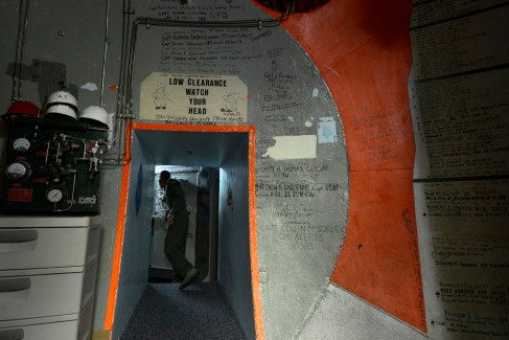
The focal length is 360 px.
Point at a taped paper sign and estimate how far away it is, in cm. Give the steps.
Pixel: (193, 98)
Edges: (140, 96), (247, 100)
Span in pixels = √((247 - 140)² + (100 - 96)²) = 107 px
True span ≈ 69.0 cm
Distance = focal length · true span / span in pixels = 360 · 69.0 / 107 = 232.1 cm
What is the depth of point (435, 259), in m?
1.90
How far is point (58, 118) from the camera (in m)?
2.03
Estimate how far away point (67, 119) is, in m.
2.05
